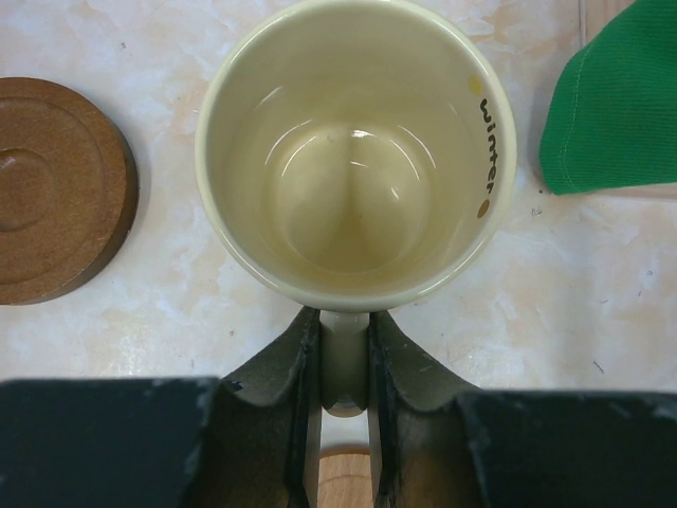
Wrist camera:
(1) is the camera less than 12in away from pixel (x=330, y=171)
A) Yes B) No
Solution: A
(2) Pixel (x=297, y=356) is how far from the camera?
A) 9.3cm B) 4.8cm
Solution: A
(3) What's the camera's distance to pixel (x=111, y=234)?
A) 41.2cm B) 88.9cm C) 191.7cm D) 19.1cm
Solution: D
